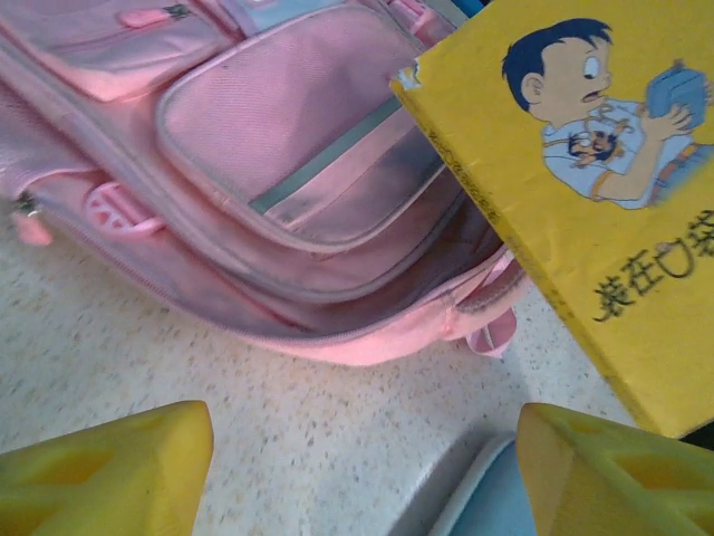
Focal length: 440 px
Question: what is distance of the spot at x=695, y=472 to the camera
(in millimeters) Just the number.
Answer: 65

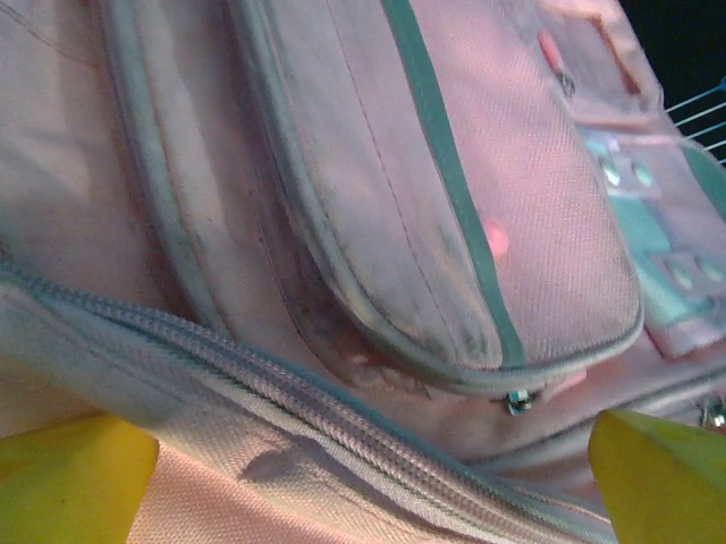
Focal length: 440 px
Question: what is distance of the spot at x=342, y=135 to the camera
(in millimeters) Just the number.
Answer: 119

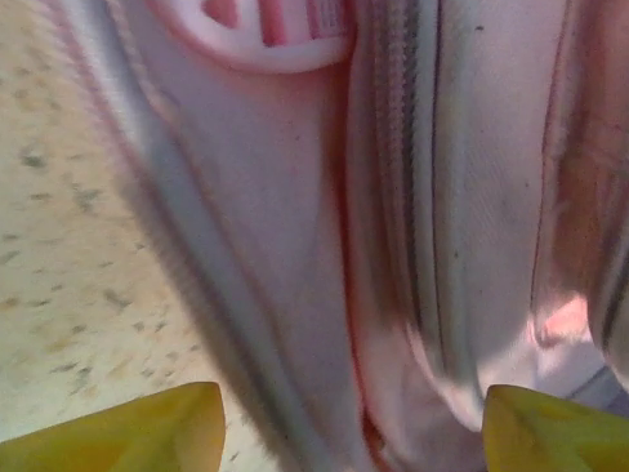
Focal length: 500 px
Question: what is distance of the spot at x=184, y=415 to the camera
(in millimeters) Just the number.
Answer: 78

